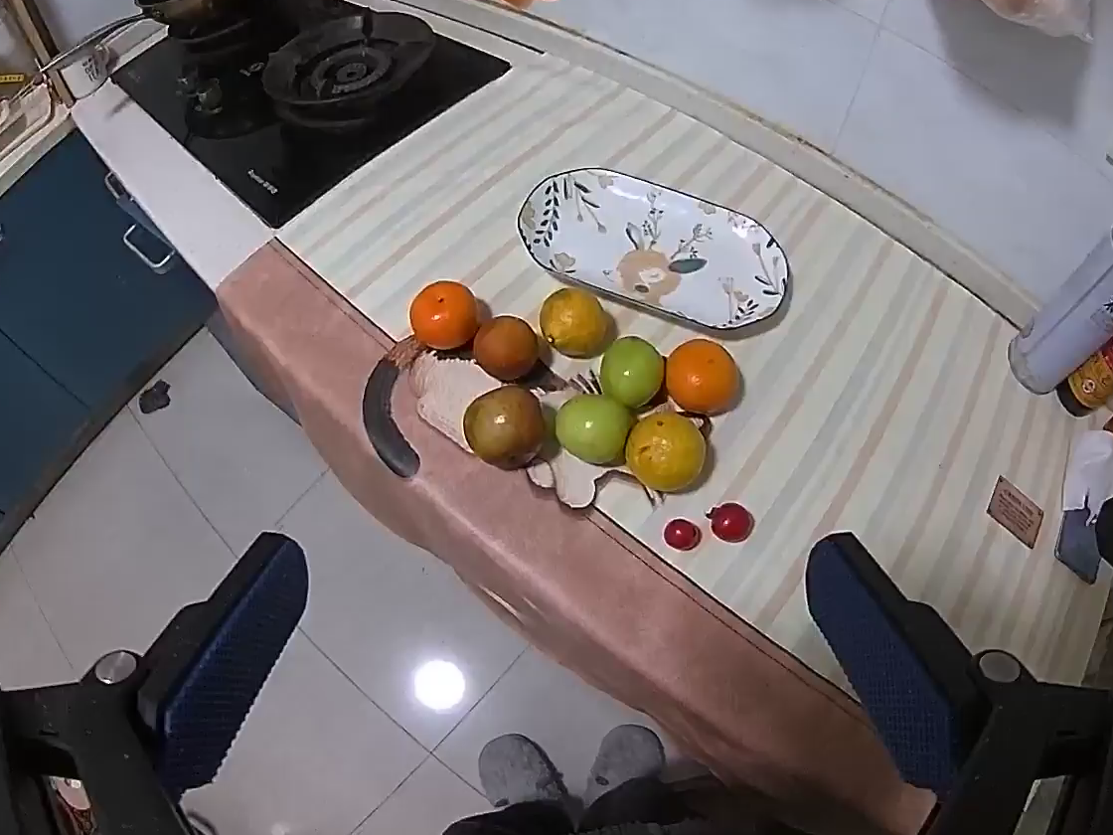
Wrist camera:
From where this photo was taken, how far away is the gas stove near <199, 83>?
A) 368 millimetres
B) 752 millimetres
B) 752 millimetres
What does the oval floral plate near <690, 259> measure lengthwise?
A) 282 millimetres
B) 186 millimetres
A) 282 millimetres
